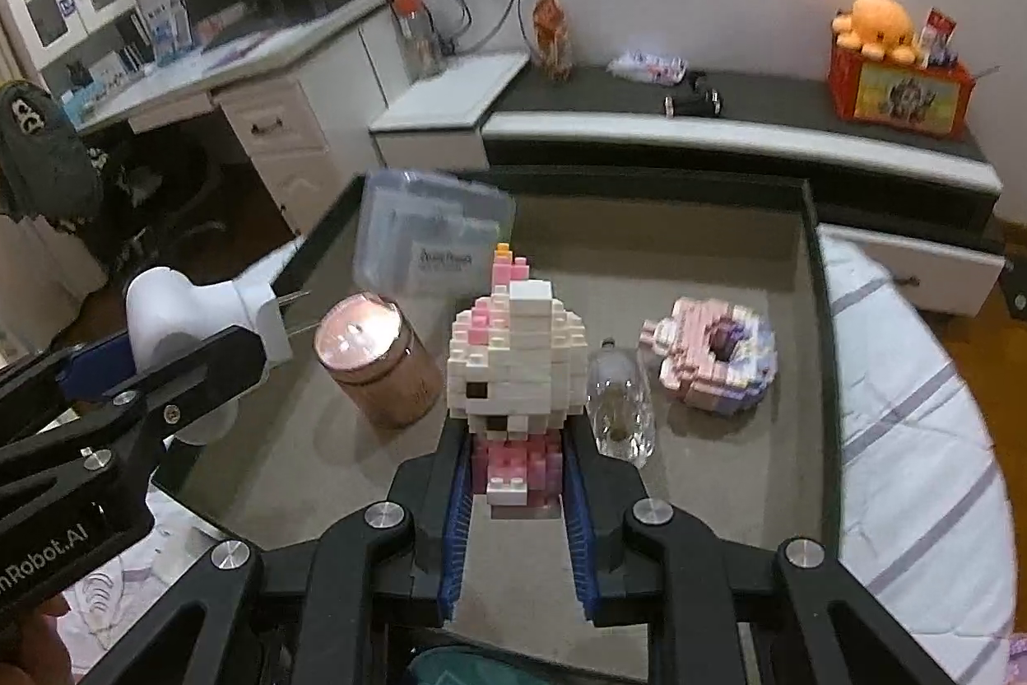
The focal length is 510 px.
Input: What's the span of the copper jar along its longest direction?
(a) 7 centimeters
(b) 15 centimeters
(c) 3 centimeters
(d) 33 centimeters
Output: a
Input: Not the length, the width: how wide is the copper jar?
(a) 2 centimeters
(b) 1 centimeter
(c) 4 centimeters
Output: c
